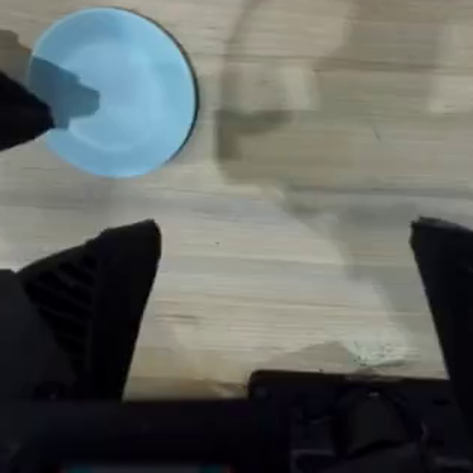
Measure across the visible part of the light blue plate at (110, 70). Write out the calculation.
Real size ≈ 11.3 cm
Edge pixels: (86, 10), (143, 172)
Size in pixels = √((143 - 86)² + (172 - 10)²) = 172 px
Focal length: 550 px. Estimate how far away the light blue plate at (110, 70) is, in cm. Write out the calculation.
Distance = focal length × real size / size in pixels = 550 × 11.3 / 172 = 36.1 cm
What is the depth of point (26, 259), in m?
0.422
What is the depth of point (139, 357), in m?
0.447
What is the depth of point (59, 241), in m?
0.416
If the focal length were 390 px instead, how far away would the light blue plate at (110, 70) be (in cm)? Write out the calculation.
Distance = focal length × real size / size in pixels = 390 × 11.3 / 172 = 25.6 cm
